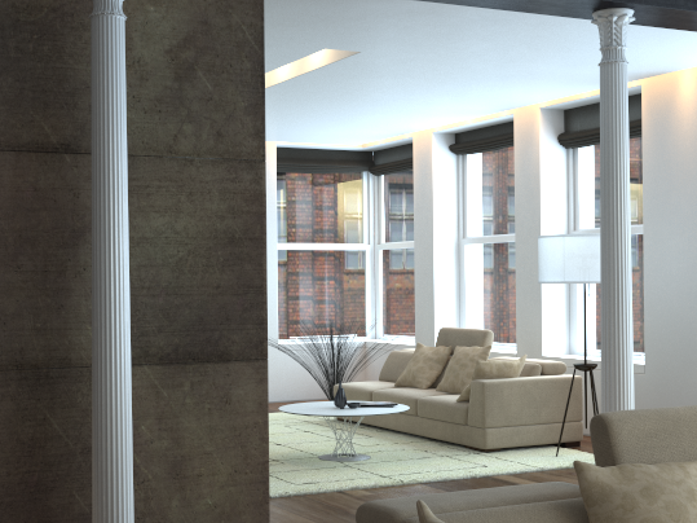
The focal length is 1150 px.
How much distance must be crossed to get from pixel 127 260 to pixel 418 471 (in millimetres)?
3760

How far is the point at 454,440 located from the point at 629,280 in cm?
338

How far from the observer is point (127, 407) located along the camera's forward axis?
5.12 meters

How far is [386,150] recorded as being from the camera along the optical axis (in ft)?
45.8

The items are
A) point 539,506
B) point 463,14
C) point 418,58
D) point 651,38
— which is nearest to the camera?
point 539,506

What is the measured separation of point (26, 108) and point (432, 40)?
3342 millimetres

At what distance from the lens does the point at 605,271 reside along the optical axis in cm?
653

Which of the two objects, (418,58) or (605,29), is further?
(418,58)

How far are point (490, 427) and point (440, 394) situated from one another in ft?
3.53

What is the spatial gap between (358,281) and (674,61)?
6197 mm

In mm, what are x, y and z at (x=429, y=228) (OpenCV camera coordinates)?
(882, -358, 12566)

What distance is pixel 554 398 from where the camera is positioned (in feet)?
31.1

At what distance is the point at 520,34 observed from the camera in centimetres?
761

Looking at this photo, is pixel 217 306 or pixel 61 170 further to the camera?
pixel 217 306

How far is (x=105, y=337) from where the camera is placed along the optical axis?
5081 mm

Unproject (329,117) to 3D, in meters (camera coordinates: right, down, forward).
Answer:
(-0.19, -1.41, 11.22)

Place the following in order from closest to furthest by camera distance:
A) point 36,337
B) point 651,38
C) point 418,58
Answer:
point 36,337 → point 651,38 → point 418,58

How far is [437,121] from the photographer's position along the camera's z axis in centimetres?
1163

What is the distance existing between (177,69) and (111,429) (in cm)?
178

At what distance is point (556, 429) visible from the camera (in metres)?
9.49

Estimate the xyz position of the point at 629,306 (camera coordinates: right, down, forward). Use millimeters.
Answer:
(1566, 251, 6513)

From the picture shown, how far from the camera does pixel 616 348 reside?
6.49 m

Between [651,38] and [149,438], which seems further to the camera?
[651,38]
